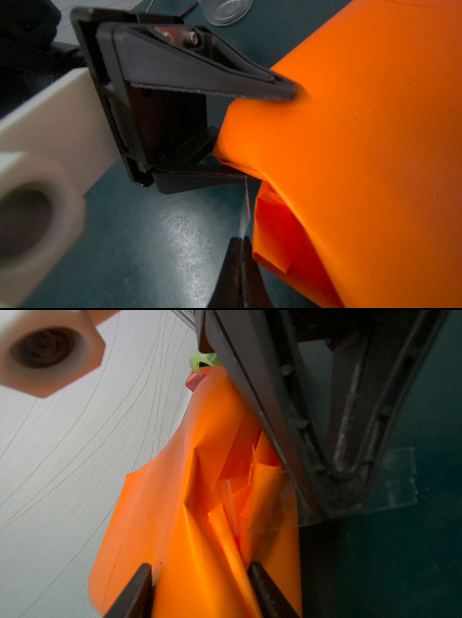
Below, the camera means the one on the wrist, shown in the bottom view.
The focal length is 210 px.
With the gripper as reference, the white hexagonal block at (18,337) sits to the left.
